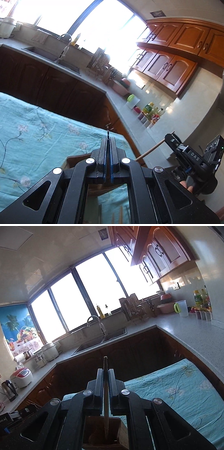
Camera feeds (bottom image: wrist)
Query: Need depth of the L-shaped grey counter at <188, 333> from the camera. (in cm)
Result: It's 58.7 cm away.
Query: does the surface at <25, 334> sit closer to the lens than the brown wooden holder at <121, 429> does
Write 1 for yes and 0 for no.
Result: 0
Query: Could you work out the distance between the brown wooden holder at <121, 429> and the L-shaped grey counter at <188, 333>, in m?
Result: Just about 0.692 m.
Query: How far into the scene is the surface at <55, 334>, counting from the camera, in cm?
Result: Approximately 202.9 cm.
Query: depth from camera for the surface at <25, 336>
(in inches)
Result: I'd say 61.7 in.
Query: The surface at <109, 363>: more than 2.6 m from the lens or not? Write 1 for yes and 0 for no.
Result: 0
